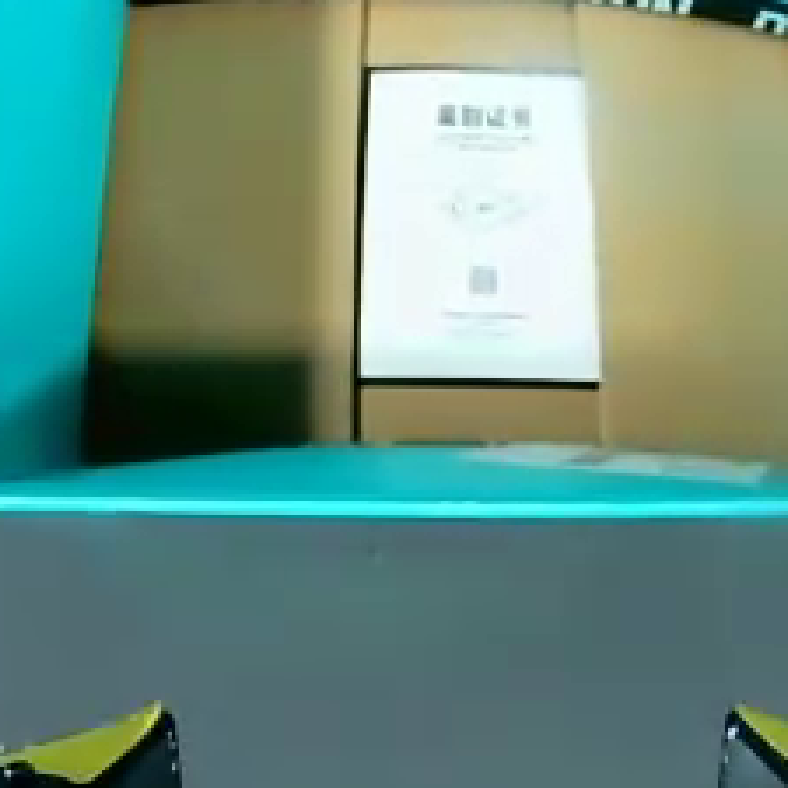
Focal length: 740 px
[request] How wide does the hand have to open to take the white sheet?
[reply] 0.113 m
